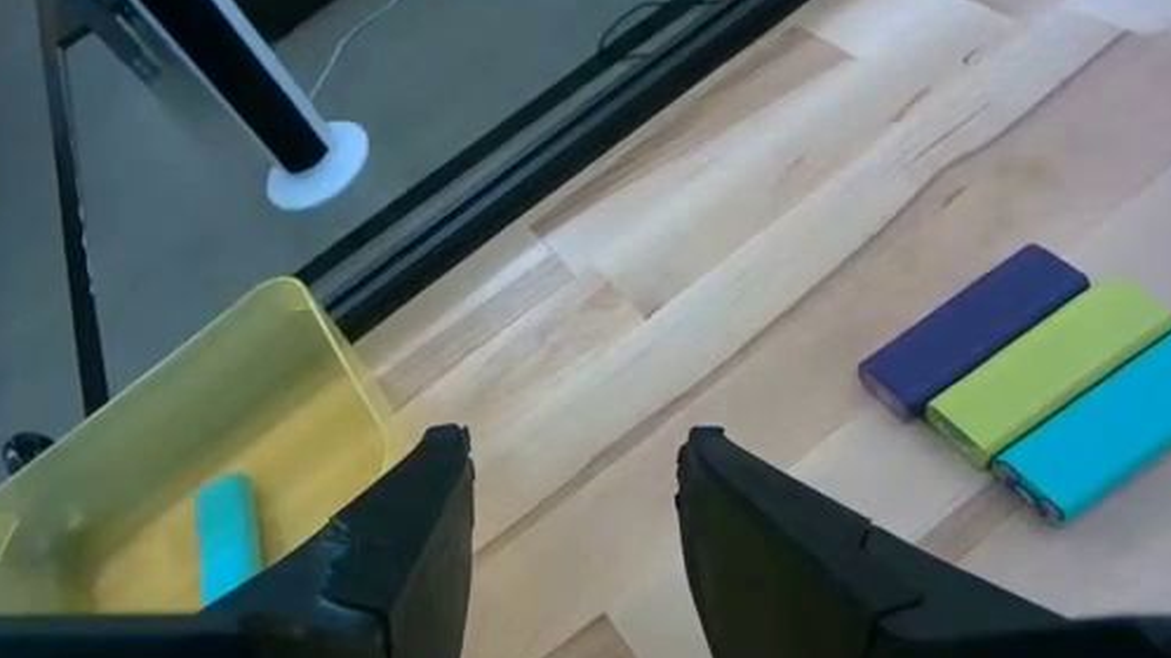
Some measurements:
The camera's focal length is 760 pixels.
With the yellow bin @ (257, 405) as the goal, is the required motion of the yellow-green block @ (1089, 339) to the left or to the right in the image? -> left
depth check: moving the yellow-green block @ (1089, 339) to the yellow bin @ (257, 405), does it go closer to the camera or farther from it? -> farther
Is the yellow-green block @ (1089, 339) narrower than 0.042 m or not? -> Yes.
